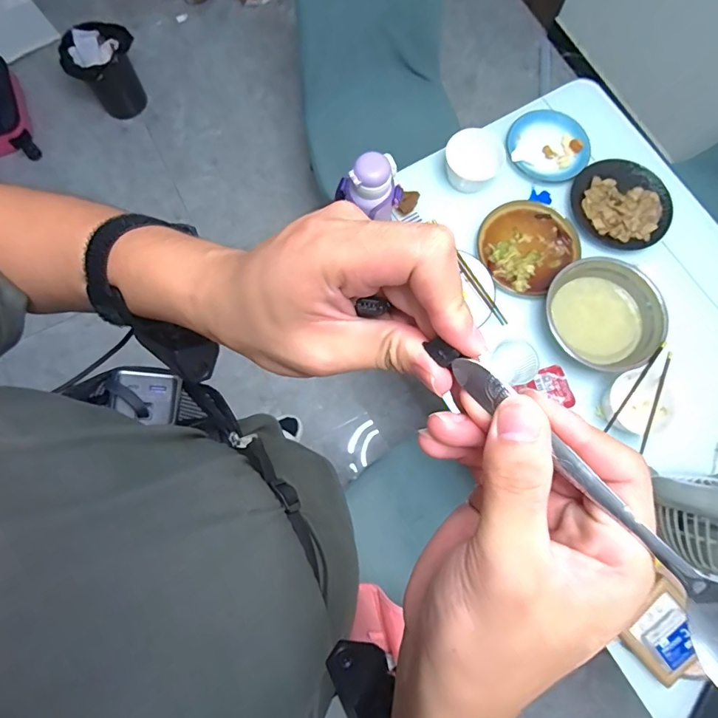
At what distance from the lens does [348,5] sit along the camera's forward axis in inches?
47.81

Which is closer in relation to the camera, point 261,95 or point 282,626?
point 282,626

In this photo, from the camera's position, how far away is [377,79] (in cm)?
140.7

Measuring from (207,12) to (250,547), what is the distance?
2435 millimetres

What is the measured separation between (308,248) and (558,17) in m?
2.40

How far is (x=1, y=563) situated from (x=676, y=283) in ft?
3.59

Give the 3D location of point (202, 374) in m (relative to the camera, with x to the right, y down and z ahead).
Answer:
(-0.112, 0.011, 0.321)

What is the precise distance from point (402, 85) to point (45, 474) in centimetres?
156.1

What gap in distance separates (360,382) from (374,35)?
1.06 m

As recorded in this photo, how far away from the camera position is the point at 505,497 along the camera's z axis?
16.4 centimetres

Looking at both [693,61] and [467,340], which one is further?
[693,61]

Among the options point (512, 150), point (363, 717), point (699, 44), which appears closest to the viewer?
point (363, 717)

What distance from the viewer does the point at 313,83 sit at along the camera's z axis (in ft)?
4.59

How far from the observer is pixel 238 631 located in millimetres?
250

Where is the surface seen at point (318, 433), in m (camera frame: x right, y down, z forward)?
(-0.141, 0.263, 1.574)

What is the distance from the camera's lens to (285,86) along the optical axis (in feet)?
6.66

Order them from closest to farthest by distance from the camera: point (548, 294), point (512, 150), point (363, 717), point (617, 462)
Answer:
point (617, 462), point (363, 717), point (548, 294), point (512, 150)

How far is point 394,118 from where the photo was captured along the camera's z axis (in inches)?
59.41

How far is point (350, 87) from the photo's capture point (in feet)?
4.66

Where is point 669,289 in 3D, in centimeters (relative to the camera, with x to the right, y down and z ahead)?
(62.7, -13.9, 90.5)

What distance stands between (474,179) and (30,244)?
2.608 ft

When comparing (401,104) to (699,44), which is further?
(699,44)

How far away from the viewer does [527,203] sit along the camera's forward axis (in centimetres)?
92.2
